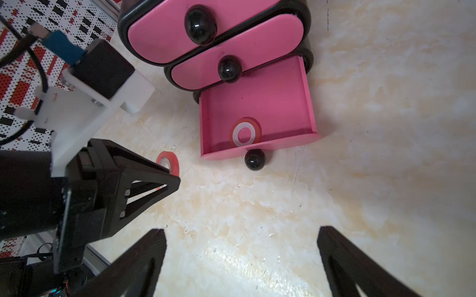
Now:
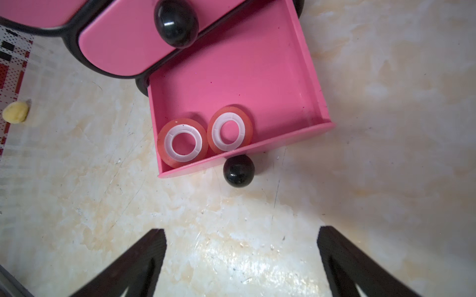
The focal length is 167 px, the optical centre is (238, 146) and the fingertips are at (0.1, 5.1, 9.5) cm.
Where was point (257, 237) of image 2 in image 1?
[280, 205]
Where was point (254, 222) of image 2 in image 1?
[278, 193]
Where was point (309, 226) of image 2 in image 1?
[319, 197]
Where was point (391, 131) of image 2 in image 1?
[382, 134]
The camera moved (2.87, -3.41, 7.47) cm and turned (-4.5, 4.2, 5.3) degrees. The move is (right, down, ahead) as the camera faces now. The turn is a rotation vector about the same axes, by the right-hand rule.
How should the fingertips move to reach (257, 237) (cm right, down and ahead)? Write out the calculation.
In image 1: (280, 205)
Lens distortion: small
Corrected for the turn = (280, 205) rotated by (4.5, -4.2, -5.3) degrees = (271, 186)
Disparity in y = 186 - 237 = -51 px
Pixels from centre = 186 - 146 = 40 px
Depth = (focal length · move down - pixels from centre · move ahead) / disparity = (167 · (-3.41) - 40 · 7.47) / (-51) = (-569.47 - 298.8) / (-51) = -868.27 / (-51) = 17.0 cm
Right of the camera ≈ 1.9 cm
Down from the camera ≈ 8.7 cm
Offset = (right, down, depth) - fingertips = (1.9, 8.7, 17.0) - (0.1, 5.1, 9.5) = (1.8, 3.6, 7.5) cm
Between the fingers? no
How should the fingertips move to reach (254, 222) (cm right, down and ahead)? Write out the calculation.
In image 1: (278, 193)
Lens distortion: small
Corrected for the turn = (278, 193) rotated by (4.5, -4.2, -5.3) degrees = (268, 175)
Disparity in y = 175 - 222 = -47 px
Pixels from centre = 175 - 146 = 29 px
Depth = (focal length · move down - pixels from centre · move ahead) / disparity = (167 · (-3.41) - 29 · 7.47) / (-47) = (-569.47 - 216.63) / (-47) = -786.1 / (-47) = 16.7 cm
Right of the camera ≈ 1.6 cm
Down from the camera ≈ 7.1 cm
Offset = (right, down, depth) - fingertips = (1.6, 7.1, 16.7) - (0.1, 5.1, 9.5) = (1.5, 2.0, 7.2) cm
Between the fingers? no
